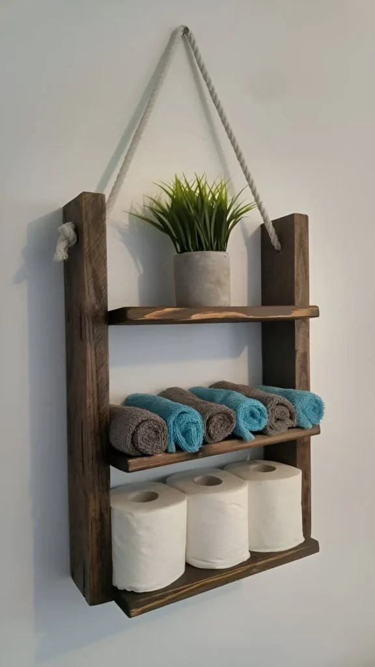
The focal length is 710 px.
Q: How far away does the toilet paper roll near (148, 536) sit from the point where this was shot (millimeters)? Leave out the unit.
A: 948
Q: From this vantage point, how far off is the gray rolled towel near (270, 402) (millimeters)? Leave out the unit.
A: 1029
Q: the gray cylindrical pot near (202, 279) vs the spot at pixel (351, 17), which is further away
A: spot at pixel (351, 17)
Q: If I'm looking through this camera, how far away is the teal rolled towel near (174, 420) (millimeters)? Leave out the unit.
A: 933
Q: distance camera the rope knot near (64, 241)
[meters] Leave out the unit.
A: 0.943
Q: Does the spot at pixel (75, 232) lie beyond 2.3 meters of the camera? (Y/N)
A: N
